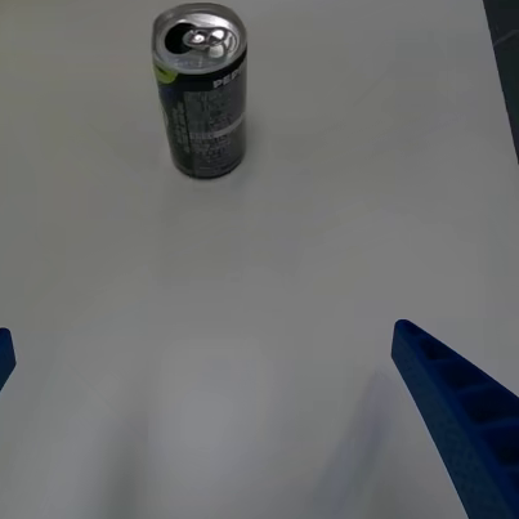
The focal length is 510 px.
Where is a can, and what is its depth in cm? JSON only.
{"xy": [200, 63], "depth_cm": 25.9}
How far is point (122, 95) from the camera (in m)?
0.385
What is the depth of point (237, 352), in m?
0.286
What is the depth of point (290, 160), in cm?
34.7
